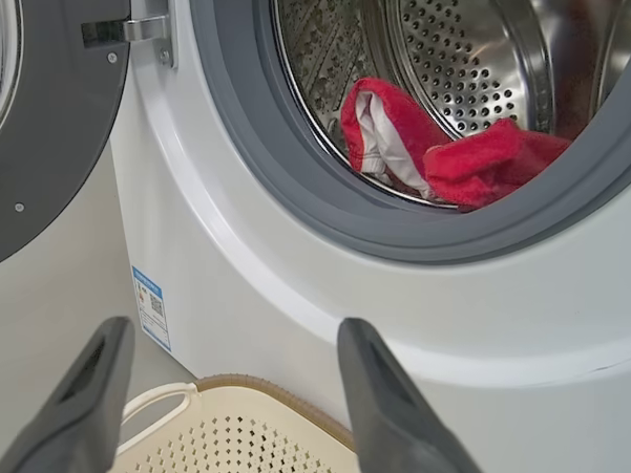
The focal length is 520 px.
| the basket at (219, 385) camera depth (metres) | 0.49 |
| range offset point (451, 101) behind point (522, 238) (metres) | 0.41 |
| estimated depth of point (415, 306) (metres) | 0.38 |
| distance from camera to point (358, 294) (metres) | 0.42 |
